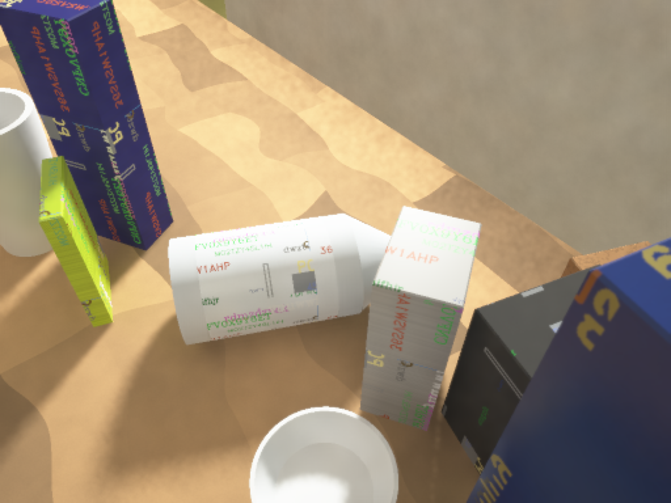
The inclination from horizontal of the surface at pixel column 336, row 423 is 67 deg.
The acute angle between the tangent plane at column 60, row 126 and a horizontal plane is 90 deg.
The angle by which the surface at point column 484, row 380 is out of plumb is 0 deg.
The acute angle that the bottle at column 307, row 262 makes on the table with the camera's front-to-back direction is 76 deg.
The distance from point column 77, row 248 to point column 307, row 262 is 13.0 centimeters.
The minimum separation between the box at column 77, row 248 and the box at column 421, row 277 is 17.2 centimeters.
